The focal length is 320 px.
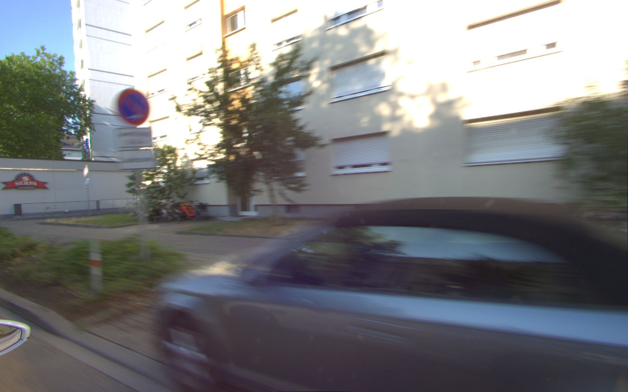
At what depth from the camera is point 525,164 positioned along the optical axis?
9.13 metres

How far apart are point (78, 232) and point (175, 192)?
17.3ft

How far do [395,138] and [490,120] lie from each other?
2914 millimetres

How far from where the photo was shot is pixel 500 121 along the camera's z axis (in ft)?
31.4

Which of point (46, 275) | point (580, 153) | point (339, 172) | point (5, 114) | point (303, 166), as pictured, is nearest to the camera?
point (46, 275)

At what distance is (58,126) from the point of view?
103 ft

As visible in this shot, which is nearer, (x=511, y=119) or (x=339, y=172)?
(x=511, y=119)

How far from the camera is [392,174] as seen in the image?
1142 centimetres

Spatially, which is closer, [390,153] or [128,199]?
[390,153]

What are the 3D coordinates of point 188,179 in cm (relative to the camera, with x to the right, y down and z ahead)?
(-684, -117, 1751)

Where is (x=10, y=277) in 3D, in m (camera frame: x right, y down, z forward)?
(-5.71, 1.36, 6.04)

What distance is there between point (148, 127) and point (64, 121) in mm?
40568

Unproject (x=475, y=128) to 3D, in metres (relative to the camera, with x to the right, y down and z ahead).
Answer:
(5.00, -2.19, 9.98)

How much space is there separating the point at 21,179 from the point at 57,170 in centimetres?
240

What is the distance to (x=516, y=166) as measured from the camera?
926 centimetres

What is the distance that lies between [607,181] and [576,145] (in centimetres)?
147

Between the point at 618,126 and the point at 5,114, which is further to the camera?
the point at 5,114

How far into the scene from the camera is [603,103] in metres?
6.33

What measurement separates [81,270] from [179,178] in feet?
41.5

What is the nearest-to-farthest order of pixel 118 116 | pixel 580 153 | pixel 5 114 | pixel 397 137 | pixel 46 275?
pixel 118 116
pixel 46 275
pixel 580 153
pixel 397 137
pixel 5 114

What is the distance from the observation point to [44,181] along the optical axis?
83.5 ft

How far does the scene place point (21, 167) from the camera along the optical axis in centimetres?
2430

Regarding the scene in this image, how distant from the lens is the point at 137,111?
517cm
